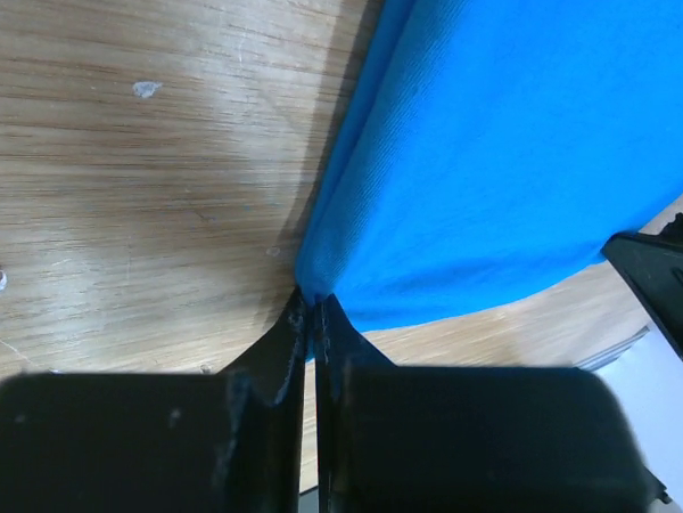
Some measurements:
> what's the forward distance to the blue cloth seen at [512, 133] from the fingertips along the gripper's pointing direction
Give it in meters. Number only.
0.029
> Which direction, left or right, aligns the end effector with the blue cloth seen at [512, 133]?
right
